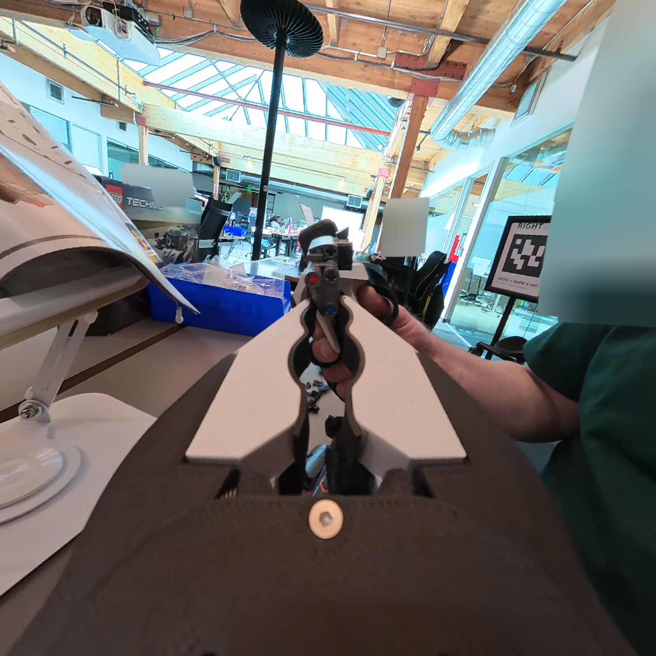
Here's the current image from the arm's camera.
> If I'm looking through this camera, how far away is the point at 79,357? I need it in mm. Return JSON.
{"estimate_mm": 414}
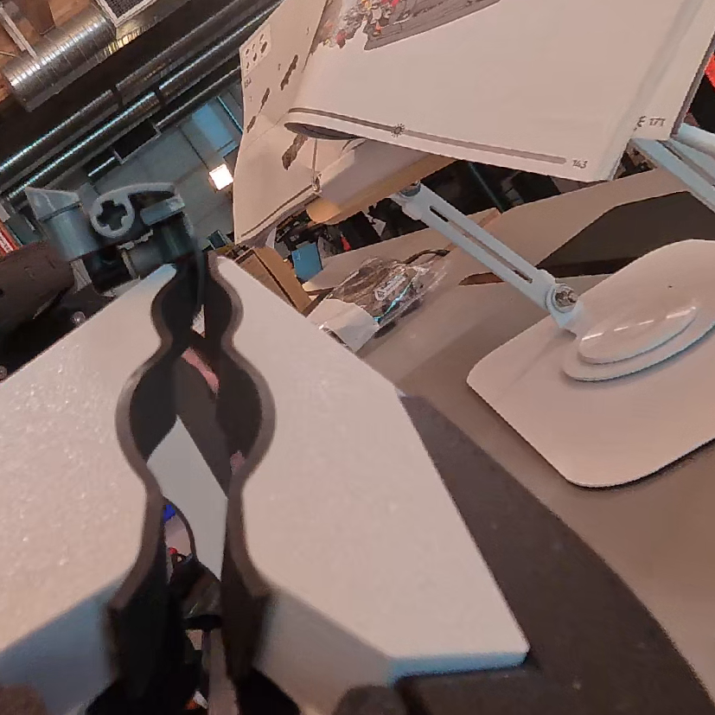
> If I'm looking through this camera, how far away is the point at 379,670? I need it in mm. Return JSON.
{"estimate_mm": 67}
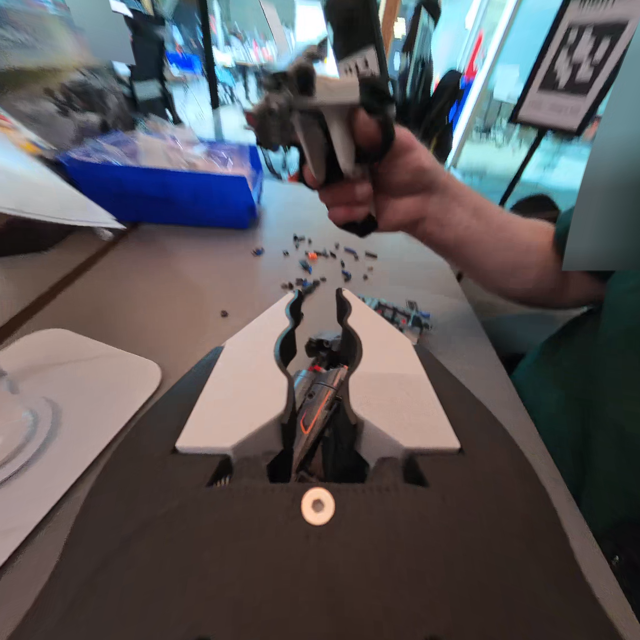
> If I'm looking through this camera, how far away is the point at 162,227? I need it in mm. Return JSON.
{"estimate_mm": 491}
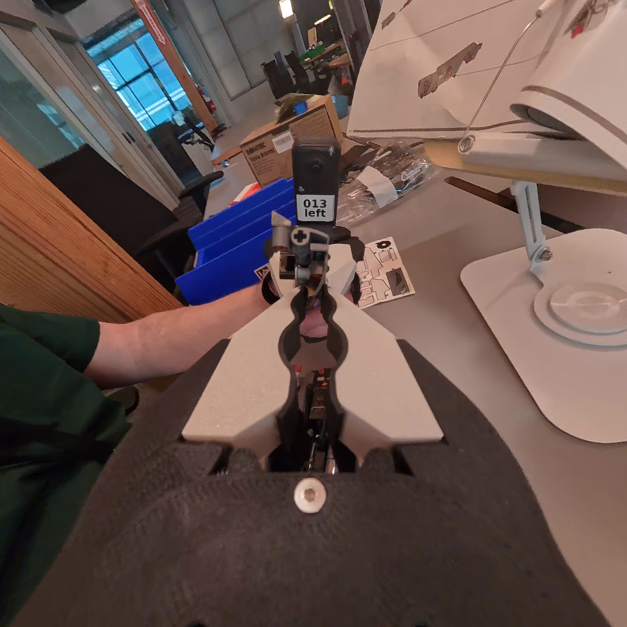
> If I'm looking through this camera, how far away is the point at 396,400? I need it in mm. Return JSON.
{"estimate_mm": 72}
